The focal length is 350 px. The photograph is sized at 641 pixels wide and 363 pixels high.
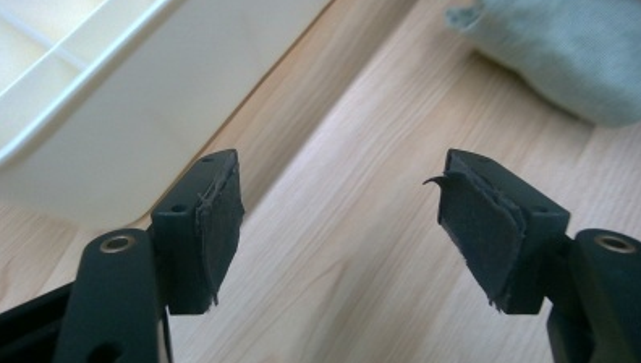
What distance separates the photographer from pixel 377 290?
0.145 m

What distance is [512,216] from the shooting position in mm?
75

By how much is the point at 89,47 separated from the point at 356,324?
176mm

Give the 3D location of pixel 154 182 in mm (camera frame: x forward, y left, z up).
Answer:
(158, 76, 0)

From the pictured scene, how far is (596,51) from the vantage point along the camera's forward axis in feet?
0.447

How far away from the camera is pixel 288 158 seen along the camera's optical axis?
0.571 feet

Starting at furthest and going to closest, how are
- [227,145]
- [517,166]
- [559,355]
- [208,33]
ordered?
[227,145] > [517,166] > [208,33] > [559,355]

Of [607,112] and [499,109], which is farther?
[499,109]

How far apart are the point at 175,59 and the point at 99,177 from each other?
0.053 m

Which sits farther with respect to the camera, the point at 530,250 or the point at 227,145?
the point at 227,145

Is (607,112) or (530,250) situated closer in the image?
(530,250)

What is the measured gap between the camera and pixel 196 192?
0.267 feet

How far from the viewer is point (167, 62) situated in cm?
12.9

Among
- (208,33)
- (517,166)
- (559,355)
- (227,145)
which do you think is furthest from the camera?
(227,145)

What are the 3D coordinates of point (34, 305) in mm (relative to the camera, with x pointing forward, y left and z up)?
(63, 52, -23)

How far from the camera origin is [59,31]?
0.205 metres

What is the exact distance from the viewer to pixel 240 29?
0.503ft

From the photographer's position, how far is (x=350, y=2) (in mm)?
212

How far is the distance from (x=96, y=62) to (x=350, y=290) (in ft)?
0.402

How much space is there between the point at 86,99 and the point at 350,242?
0.111m

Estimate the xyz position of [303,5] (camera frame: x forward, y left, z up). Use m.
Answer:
(0.185, 0.009, 0.093)

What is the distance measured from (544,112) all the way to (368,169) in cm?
8.9

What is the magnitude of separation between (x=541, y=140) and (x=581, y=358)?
0.127m
